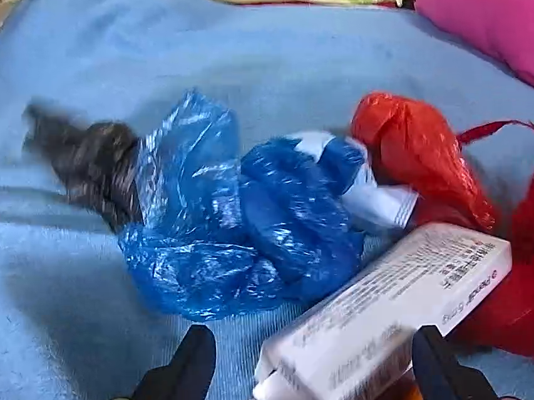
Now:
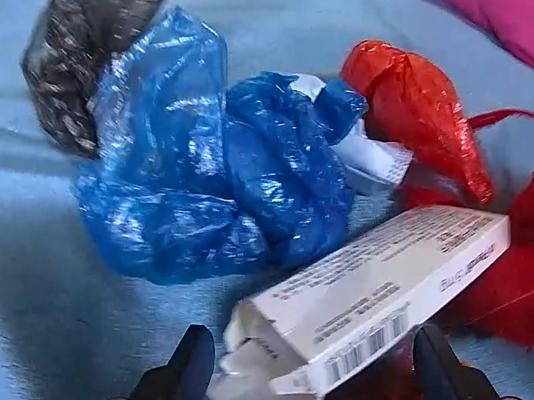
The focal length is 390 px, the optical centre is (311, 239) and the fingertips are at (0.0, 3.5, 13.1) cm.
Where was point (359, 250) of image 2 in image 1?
[368, 287]
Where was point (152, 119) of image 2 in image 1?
[181, 184]
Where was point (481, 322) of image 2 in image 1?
[485, 338]
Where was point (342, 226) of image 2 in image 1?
[351, 264]
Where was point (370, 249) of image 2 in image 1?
[378, 286]
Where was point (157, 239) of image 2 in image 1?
[190, 282]
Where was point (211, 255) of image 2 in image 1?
[237, 294]
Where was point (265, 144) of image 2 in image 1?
[275, 199]
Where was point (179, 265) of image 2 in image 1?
[211, 303]
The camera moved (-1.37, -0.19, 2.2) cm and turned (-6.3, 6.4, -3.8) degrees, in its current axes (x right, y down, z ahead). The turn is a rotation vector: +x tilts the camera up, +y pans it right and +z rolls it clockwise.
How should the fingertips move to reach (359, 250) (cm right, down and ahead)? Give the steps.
Same point in image 1: (368, 287)
Lens distortion: small
Corrected for the turn = (368, 287) rotated by (6.3, -6.4, 3.8) degrees = (322, 246)
Disparity in x = 322 - 359 = -37 px
Pixels from centre = 322 - 311 = 11 px
Depth = (focal length * move right - pixels from centre * move ahead) / disparity = (390 * (-1.37) - 11 * 2.2) / (-37) = (-534.3 - 24.2) / (-37) = -558.5 / (-37) = 15.1 cm
Right of the camera = (x - centre x) * depth / focal length = (359 - 311) * 15.1 / 390 = 1.9 cm
Down from the camera = (y - centre y) * depth / focal length = (250 - 239) * 15.1 / 390 = 0.4 cm
Offset = (right, down, depth) - fingertips = (1.9, 0.4, 15.1) - (0.0, 3.5, 13.1) = (1.9, -3.1, 2.0) cm
Between the fingers? no
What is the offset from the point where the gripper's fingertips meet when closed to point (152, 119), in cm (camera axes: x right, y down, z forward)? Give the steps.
Same point in image 1: (181, 184)
Lens distortion: too large to triangulate
Estimated depth ~ 12.8 cm
Right of the camera ~ -5.8 cm
Down from the camera ~ -4.4 cm
Offset = (right, down, depth) - fingertips = (-5.8, -4.4, 12.8) - (0.0, 3.5, 13.1) = (-5.8, -7.9, -0.3) cm
Between the fingers? no
